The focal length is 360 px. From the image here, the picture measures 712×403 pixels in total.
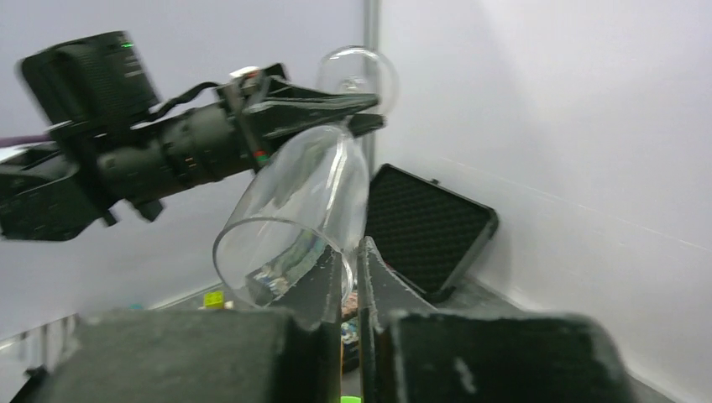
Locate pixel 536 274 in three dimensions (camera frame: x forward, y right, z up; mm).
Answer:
(706, 357, -141)

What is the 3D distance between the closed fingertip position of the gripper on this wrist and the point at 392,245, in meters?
0.65

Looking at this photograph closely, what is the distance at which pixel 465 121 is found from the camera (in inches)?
29.42

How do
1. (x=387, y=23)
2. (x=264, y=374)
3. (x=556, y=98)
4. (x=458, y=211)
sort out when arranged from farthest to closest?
(x=387, y=23), (x=458, y=211), (x=556, y=98), (x=264, y=374)

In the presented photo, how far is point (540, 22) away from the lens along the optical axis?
23.03 inches

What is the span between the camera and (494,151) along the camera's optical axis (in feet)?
2.34

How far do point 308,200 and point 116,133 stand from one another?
0.653 ft

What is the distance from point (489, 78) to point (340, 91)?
0.50m

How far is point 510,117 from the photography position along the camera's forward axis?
2.191 ft

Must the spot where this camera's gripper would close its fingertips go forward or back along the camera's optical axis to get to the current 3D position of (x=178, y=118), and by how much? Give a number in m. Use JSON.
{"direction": "forward", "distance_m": 0.120}

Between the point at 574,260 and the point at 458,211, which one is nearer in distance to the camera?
the point at 574,260

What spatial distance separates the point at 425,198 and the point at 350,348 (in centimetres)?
73.0

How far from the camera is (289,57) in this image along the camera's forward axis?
0.78 metres

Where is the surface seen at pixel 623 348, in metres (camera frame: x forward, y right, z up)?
(0.609, 0.456, -0.248)

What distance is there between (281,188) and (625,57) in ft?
1.93

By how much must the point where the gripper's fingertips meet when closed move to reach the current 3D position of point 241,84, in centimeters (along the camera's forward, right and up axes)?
(12.5, -8.4, 10.7)

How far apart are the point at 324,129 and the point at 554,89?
21.29 inches

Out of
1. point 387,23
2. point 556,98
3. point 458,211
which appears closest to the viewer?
point 556,98

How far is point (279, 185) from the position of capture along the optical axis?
0.15m

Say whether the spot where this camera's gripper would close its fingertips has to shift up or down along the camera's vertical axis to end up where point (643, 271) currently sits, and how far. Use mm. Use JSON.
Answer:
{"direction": "down", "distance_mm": 91}

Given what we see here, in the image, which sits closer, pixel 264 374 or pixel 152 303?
pixel 264 374

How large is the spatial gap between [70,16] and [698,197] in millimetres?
942

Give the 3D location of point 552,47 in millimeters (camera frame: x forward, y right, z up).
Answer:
(582, 320, 251)

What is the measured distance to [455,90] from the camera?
0.75 meters

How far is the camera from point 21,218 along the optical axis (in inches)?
10.24

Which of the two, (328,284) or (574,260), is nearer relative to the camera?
(328,284)

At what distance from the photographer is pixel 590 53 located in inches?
21.36
